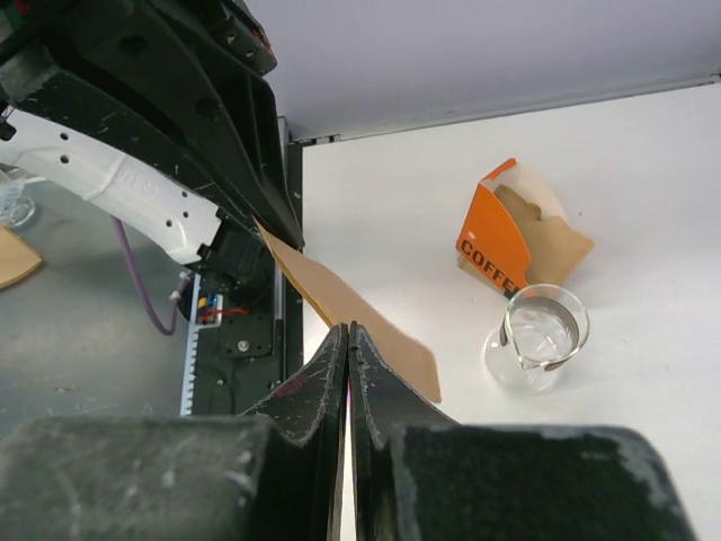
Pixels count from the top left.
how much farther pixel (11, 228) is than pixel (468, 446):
68.3 cm
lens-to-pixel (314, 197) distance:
66.2 cm
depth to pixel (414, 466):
3.2 cm
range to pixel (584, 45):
65.1 cm
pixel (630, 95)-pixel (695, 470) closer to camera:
Pixel (695, 470)
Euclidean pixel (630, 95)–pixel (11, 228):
101.1 cm
